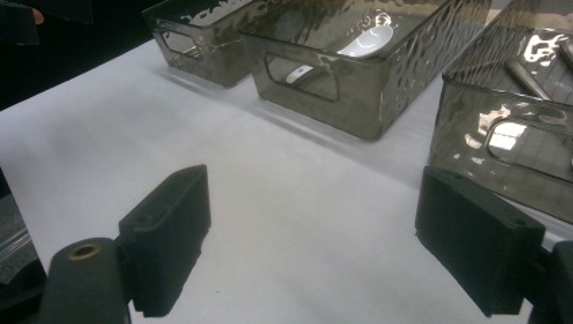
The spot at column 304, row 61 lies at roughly 9.4 in from the camera.
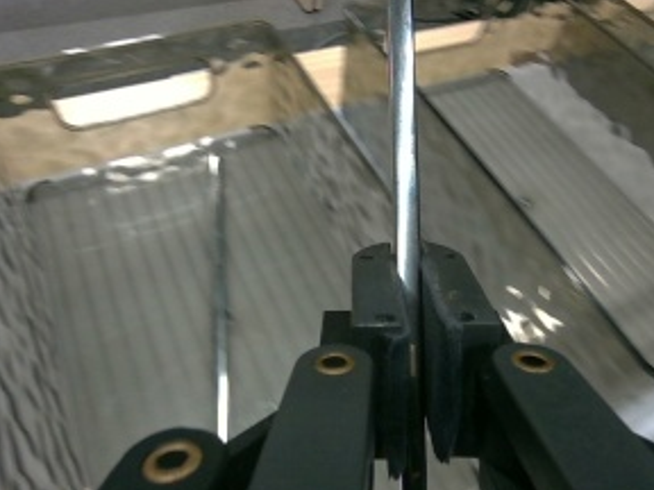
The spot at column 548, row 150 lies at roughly 13.4 in from the camera.
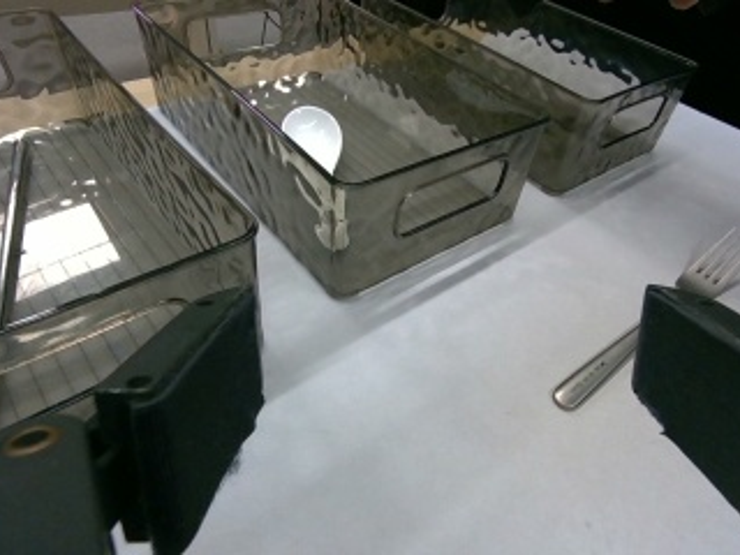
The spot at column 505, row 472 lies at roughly 8.4 in from the camera.
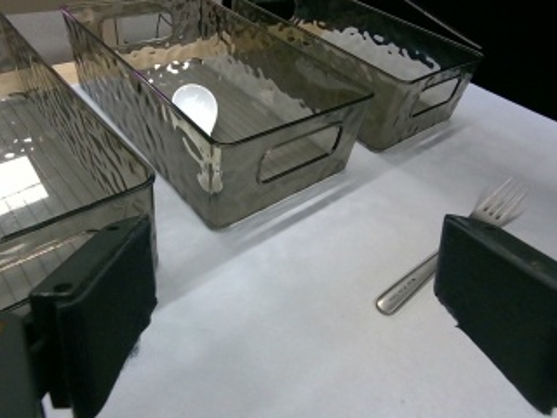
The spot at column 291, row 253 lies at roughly 10.6 in from the camera.
